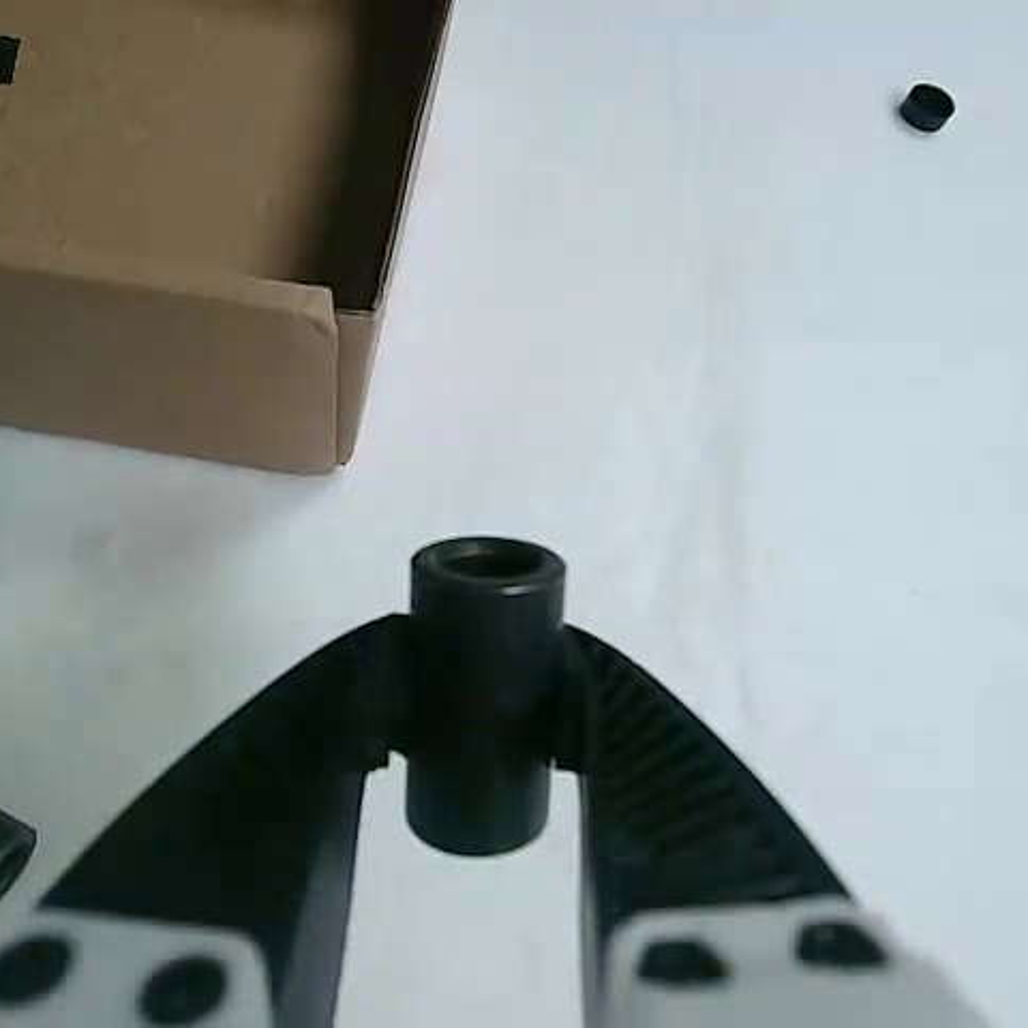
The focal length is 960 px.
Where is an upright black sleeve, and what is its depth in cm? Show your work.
Pixel: (489, 686)
Opposite edges: (474, 856), (495, 538)
Size in the image = √((495 − 474)² + (856 − 538)²) = 319 px
Real size ≈ 4.4 cm
Distance = focal length × real size / size in the image = 960 × 4.4 / 319 = 13.2 cm
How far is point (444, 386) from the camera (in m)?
0.252
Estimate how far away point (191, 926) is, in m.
0.079
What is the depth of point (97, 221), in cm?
25.1
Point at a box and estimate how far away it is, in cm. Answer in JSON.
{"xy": [133, 345], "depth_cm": 18.4}
